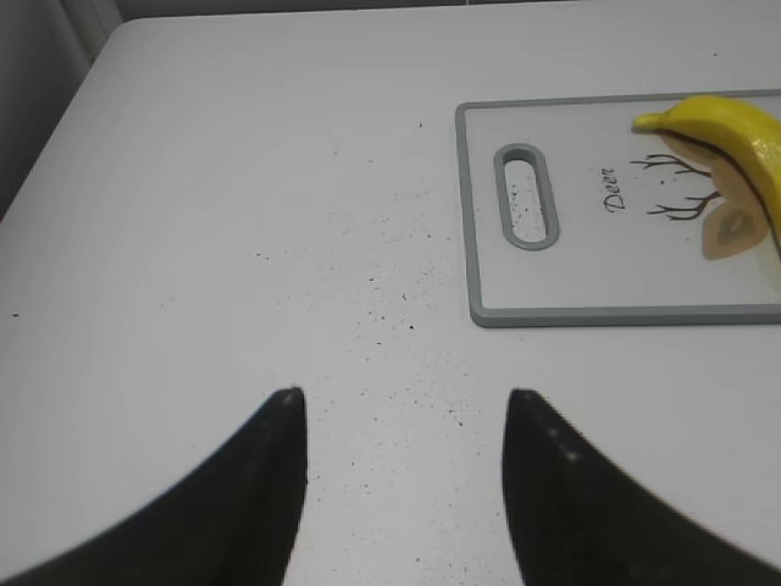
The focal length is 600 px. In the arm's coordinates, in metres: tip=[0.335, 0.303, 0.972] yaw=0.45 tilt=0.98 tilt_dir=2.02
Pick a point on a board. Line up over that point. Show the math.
Board: at (586, 315)
Where the gripper would land: below the picture
Gap right in the picture ≈ 0.118 m
Gap up in the picture ≈ 0.162 m
Picture right, in the arm's axes = (cos(yaw), sin(yaw)) = (cos(0.45), sin(0.45)) = (0.900, 0.435)
Picture up, in the arm's axes = (-sin(yaw), cos(yaw)) = (-0.435, 0.900)
Move = gap right · picture right + gap up · picture up = 0.118 · (0.900, 0.435) + 0.162 · (-0.435, 0.900) = (0.036, 0.197) m
Target = tip + move = (0.335, 0.303) + (0.036, 0.197) = (0.371, 0.500) m
Distance to move = √(0.036² + 0.197²) = 0.200 m
Lined up before the move (within 0.02 m)? 0.200 ≥ 0.02, so no
